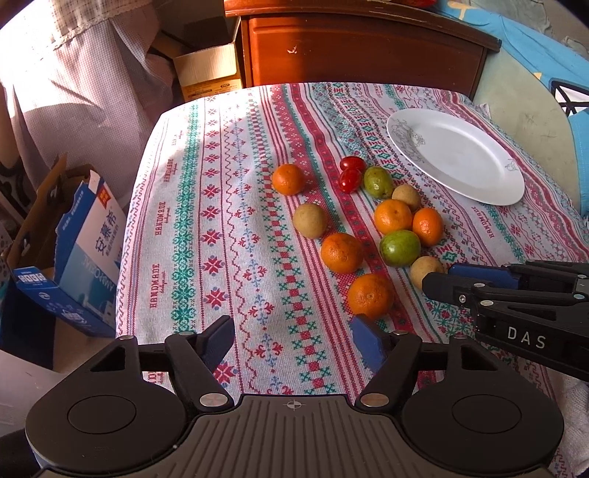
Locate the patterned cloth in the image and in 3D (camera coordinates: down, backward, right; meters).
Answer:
(228,221), at (-0.029, -0.232, -0.058)

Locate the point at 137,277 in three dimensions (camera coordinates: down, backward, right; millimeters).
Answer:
(19, -198, -129)

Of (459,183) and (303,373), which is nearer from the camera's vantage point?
(303,373)

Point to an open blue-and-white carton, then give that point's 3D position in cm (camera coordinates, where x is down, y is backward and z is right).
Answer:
(88, 235), at (-3.2, -37.5, -35.6)

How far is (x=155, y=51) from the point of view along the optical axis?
38.2cm

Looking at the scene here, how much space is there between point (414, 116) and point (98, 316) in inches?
24.07

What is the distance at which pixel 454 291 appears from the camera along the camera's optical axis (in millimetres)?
147

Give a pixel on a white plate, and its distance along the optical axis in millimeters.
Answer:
[460, 162], 288 millimeters

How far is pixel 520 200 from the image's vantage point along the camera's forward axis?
0.859 feet

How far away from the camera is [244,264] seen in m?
0.208

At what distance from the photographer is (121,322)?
0.578ft

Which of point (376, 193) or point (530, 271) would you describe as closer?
point (530, 271)

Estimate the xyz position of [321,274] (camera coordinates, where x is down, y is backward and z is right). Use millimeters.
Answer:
(15, -206, 20)

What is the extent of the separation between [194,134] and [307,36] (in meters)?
0.227

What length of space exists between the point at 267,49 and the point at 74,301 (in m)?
0.496

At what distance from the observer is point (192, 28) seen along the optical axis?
1.762 feet

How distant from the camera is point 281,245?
8.67 inches

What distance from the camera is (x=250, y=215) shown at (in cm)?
23.0

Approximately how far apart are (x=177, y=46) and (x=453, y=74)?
24.56 inches

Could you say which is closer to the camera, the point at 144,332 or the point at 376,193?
the point at 144,332
